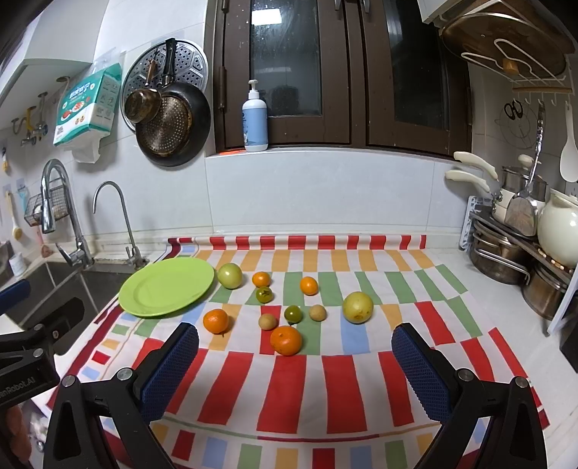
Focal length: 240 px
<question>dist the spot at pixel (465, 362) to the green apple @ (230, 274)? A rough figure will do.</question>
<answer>430 mm</answer>
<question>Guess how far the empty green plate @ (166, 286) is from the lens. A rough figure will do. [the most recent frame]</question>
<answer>446 mm</answer>
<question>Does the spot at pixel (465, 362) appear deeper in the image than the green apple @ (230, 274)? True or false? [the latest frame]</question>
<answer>false</answer>
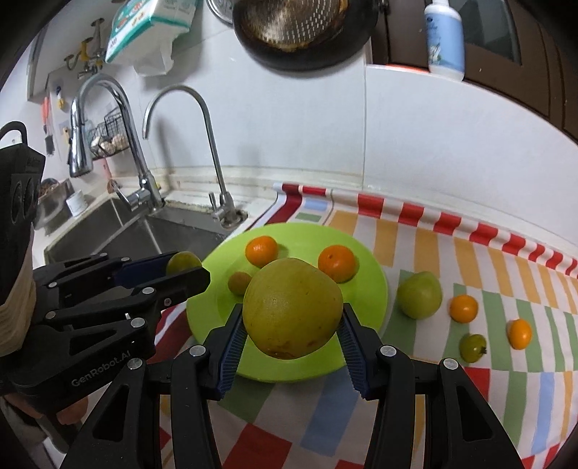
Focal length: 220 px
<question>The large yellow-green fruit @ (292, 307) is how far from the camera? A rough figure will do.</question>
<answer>87 mm</answer>
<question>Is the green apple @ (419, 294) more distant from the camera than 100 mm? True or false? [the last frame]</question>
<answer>true</answer>
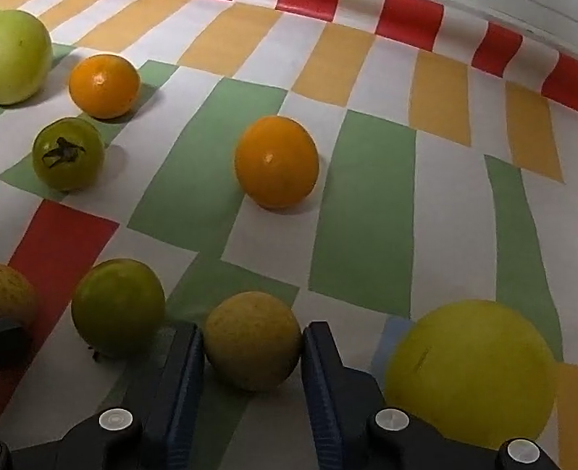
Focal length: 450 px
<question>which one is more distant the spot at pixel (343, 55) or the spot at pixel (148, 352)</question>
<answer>the spot at pixel (343, 55)</answer>
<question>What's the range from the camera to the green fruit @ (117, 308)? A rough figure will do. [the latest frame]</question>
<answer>113 mm</answer>
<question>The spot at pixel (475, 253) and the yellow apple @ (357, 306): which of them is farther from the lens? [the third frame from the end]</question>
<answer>the spot at pixel (475, 253)</answer>
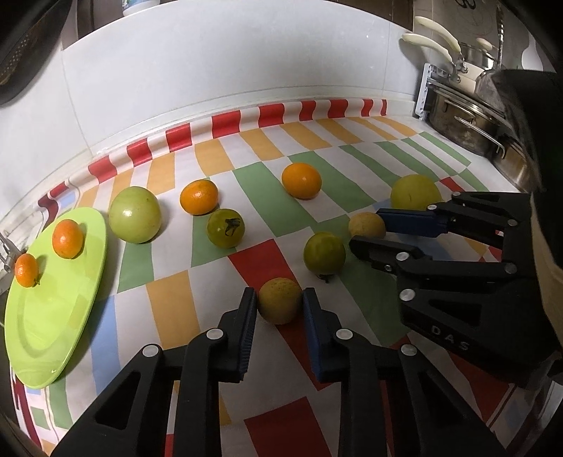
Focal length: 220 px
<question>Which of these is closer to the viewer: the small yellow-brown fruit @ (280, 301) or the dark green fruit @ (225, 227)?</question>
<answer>the small yellow-brown fruit</answer>
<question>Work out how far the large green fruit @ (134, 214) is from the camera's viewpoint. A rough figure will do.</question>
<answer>143 mm</answer>
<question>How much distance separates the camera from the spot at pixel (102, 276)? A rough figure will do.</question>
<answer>143 mm</answer>
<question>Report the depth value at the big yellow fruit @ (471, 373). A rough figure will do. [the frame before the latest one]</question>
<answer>95 mm</answer>
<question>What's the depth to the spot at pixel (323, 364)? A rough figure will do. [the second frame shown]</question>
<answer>164 mm</answer>
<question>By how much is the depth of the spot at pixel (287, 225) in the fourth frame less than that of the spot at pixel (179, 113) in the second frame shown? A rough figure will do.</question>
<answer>226 mm</answer>
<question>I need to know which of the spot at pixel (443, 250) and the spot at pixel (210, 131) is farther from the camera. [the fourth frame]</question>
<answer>the spot at pixel (210, 131)</answer>
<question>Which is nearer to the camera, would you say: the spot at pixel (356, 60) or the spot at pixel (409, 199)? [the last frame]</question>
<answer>the spot at pixel (409, 199)</answer>
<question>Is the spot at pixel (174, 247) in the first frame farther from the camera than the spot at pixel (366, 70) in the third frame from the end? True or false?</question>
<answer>true</answer>
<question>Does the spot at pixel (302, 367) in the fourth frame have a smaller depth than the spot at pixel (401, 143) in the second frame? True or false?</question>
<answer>true</answer>
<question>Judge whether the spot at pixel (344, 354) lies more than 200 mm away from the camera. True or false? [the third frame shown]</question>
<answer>false</answer>
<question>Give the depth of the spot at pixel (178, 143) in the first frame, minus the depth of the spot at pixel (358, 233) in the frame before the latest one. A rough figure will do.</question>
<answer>322 mm</answer>
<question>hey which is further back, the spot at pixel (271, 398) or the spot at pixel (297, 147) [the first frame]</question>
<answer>the spot at pixel (297, 147)</answer>
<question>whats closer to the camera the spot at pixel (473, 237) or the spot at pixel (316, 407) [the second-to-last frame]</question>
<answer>the spot at pixel (316, 407)</answer>
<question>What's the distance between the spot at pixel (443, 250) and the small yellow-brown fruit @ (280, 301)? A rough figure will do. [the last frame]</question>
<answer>155 mm</answer>
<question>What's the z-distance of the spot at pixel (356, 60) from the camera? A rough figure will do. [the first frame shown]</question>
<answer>486 mm</answer>
